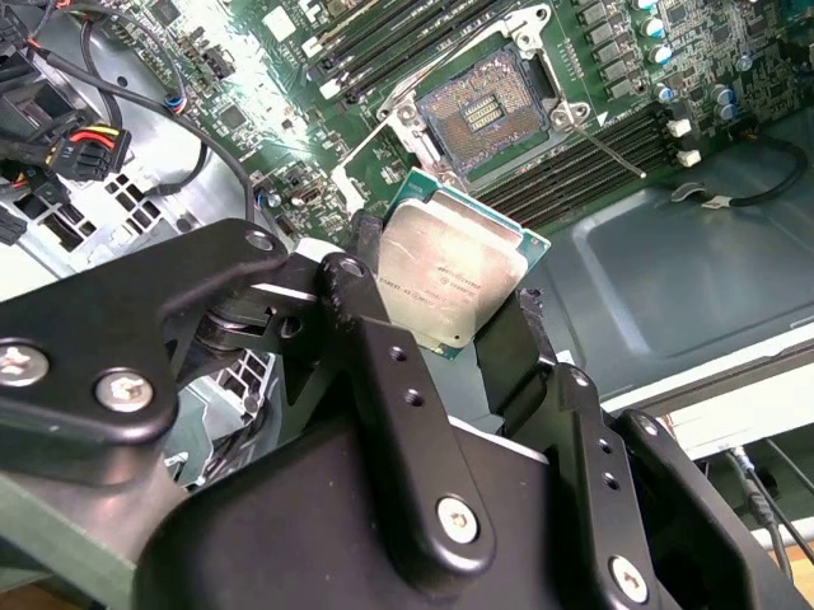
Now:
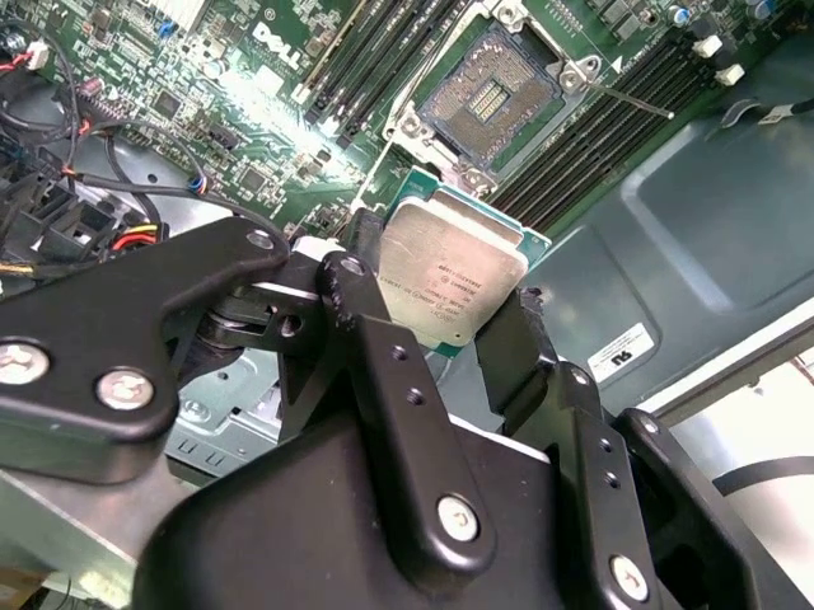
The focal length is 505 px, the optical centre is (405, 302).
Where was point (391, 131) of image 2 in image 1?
[385, 112]
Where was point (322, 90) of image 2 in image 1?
[331, 51]
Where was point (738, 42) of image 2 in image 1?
[701, 132]
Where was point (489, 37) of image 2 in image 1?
[501, 55]
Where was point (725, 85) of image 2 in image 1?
[683, 165]
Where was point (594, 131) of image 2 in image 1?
[566, 171]
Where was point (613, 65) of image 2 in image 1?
[598, 117]
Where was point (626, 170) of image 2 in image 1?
[582, 214]
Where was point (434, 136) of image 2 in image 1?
[424, 130]
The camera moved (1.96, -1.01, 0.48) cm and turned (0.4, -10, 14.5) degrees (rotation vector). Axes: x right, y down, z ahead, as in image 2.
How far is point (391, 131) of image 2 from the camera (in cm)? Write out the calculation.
Match in image 1: (385, 112)
Lens distortion: small
Without the rotation = (385, 112) rotated by (-0.4, 10, -14.5) degrees = (426, 116)
Disparity in x = 426 - 391 = 35 px
Pixels from centre = 426 - 405 = 21 px
Depth = (focal length * move right - pixels from centre * move ahead) / disparity = (505 * 1.96 - 21 * 0.48) / 35 = (989.8 - 10.08) / 35 = 979.72 / 35 = 28.0 cm
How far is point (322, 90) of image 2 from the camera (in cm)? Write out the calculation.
Match in image 1: (331, 51)
Lens distortion: small
Without the rotation = (331, 51) rotated by (-0.4, 10, -14.5) degrees = (360, 75)
Disparity in x = 360 - 322 = 38 px
Pixels from centre = 360 - 405 = -45 px
Depth = (focal length * move right - pixels from centre * move ahead) / disparity = (505 * 1.96 - (-45) * 0.48) / 38 = (989.8 - (-21.6)) / 38 = 1011.4 / 38 = 26.6 cm
